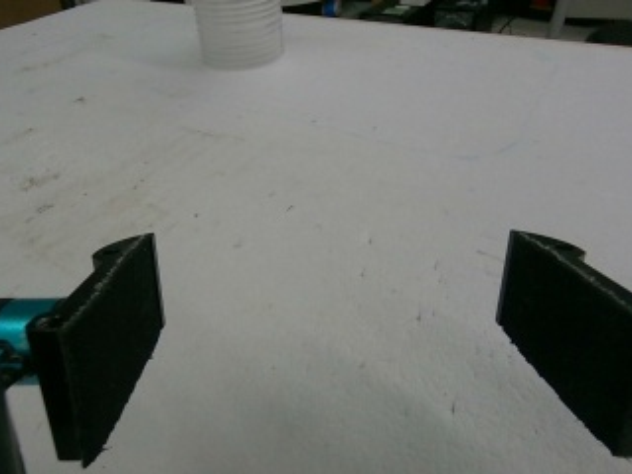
### Depth check: which is nearer the camera, the point at (72, 42) or the point at (311, 386)?
the point at (311, 386)

### Depth check: which is nearer the camera, the point at (10, 234) or the point at (342, 403)?
the point at (342, 403)

### Depth check: which is nearer the camera, the point at (571, 137) or the point at (318, 263)?
the point at (318, 263)

